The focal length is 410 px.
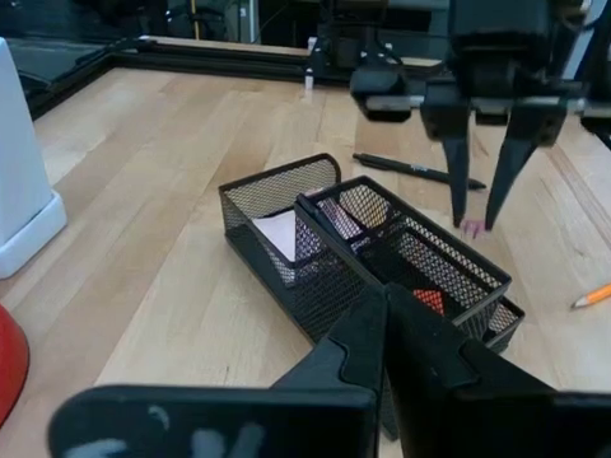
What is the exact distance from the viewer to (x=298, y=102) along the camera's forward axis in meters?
0.587

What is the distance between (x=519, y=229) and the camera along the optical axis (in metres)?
0.371

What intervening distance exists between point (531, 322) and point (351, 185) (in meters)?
0.172

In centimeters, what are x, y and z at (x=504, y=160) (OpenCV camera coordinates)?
(12.4, -4.2, 24.8)

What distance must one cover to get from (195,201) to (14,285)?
152mm

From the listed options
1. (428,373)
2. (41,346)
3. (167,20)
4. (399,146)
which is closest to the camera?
(428,373)

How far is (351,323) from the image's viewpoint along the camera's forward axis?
0.080m

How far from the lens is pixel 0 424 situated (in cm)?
22.7

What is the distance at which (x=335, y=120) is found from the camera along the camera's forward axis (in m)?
0.545

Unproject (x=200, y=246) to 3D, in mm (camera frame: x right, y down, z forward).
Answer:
(-86, 14, 345)

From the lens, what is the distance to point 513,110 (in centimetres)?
24.3

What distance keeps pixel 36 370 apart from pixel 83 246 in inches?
4.49

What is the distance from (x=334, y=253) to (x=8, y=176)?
23.8 centimetres

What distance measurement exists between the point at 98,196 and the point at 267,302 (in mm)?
209

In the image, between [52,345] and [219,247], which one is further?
[219,247]

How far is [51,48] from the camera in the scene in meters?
3.109

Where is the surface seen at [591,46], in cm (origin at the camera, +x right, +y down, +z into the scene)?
(41.1, -26.3, 56.3)

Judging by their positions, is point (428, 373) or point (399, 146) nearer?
point (428, 373)

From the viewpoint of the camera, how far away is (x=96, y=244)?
344 millimetres

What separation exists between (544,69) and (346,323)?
0.778ft

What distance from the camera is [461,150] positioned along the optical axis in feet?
0.851

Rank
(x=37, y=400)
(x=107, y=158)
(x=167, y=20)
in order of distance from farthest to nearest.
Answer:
(x=167, y=20) → (x=107, y=158) → (x=37, y=400)

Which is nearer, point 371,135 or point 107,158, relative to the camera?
point 107,158
